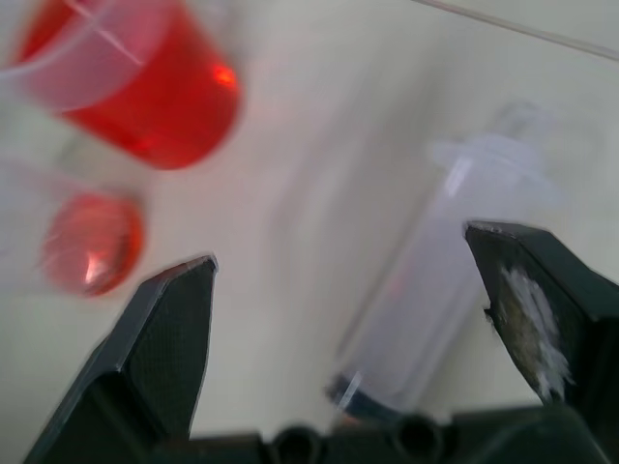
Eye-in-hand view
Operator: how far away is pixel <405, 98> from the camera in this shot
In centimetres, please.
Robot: Around 19.1 centimetres
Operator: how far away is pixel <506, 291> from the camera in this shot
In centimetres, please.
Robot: Around 8.0 centimetres
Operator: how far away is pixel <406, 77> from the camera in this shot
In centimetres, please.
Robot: Around 19.4 centimetres
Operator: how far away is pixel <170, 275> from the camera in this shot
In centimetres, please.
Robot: Around 8.1 centimetres
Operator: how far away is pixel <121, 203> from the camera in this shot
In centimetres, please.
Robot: Around 21.3 centimetres
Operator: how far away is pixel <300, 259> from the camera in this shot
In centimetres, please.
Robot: Around 18.5 centimetres
